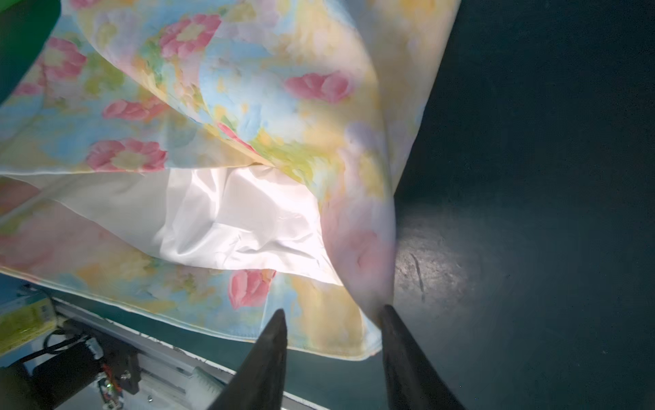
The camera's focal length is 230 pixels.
gripper to the cloth at (160, 94): go left or go right?

left

With 4cm more along my pointing direction, would I still be short of the cloth at (160, 94)?

yes

Looking at the wrist feed, should the fingers be moved up or down to point at the cloth at (160, 94)?

up

